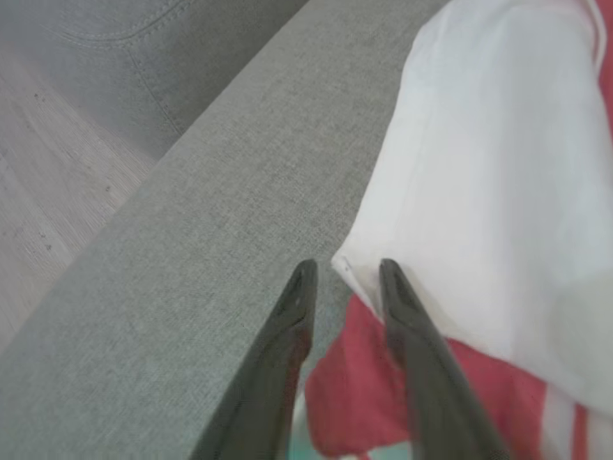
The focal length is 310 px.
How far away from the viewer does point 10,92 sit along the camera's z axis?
2.628ft

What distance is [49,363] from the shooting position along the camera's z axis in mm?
150

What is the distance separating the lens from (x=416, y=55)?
133mm

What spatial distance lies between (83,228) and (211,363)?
663mm

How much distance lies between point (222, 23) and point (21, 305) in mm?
692

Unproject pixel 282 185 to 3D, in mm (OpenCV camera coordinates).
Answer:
(-10, -19, 135)

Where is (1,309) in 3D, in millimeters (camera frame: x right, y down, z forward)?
(-599, 157, 651)

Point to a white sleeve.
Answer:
[499, 192]

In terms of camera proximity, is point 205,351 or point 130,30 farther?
point 130,30

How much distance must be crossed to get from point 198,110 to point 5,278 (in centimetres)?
66.4

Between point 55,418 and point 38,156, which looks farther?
point 38,156

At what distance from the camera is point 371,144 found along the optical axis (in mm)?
126

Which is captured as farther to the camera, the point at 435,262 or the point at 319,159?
the point at 319,159

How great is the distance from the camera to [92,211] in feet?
2.15

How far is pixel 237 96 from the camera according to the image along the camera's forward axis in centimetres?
16.9

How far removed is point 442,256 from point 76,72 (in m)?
0.34

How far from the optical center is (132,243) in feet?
0.52

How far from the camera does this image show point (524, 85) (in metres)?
0.11
